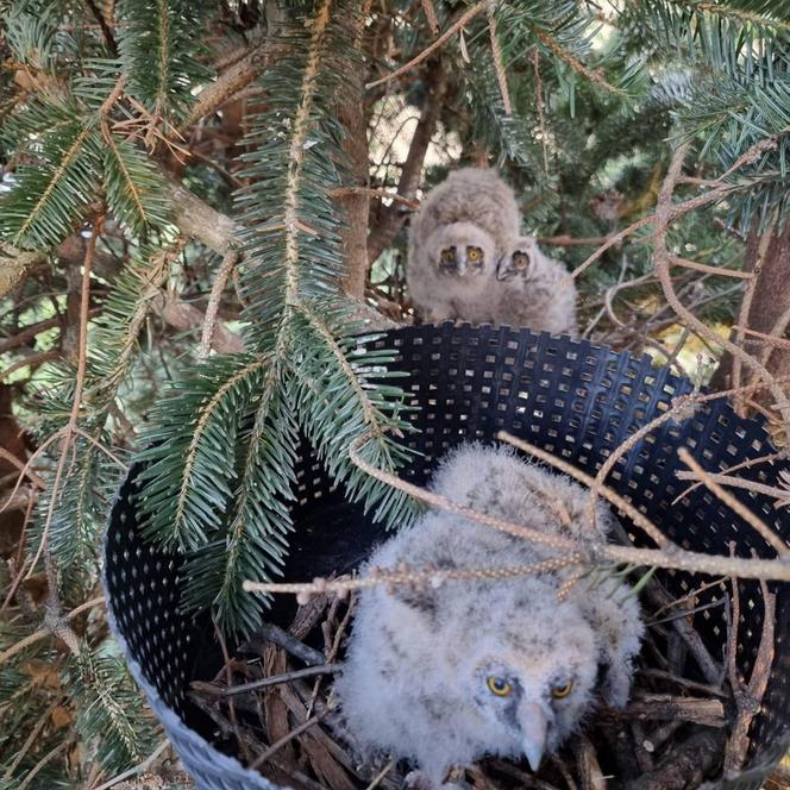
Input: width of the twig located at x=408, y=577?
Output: It's about 0.7 cm across.
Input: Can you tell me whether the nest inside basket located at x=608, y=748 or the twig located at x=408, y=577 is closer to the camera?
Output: The twig is nearer.
